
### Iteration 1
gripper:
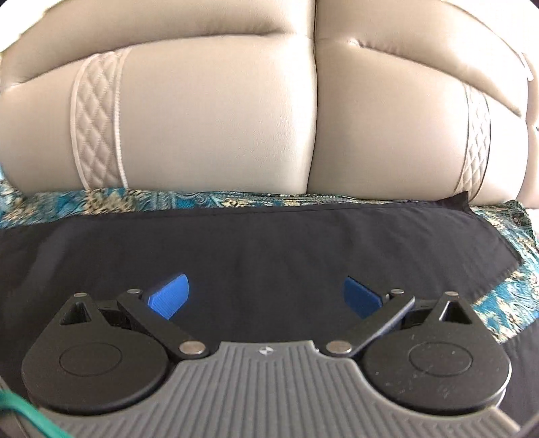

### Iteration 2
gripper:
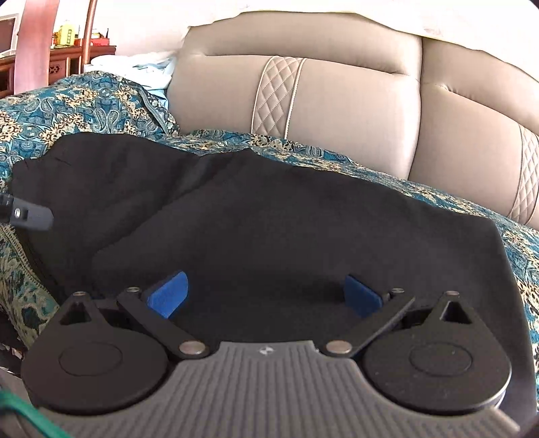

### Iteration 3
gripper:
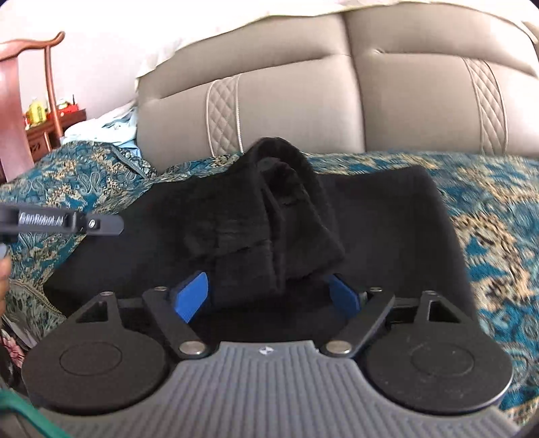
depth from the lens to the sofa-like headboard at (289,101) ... 54cm
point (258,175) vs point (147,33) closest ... point (258,175)
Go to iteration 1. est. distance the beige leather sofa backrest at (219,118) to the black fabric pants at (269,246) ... 19cm
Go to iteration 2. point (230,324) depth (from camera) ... 13cm
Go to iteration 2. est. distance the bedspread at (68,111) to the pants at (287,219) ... 53cm
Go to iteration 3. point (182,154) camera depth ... 66cm
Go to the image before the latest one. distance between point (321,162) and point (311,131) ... 14cm
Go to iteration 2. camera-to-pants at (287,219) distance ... 19cm
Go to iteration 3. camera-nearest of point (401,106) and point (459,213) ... point (459,213)
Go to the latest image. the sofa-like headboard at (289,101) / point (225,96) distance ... 16cm
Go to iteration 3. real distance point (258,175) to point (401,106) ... 45cm
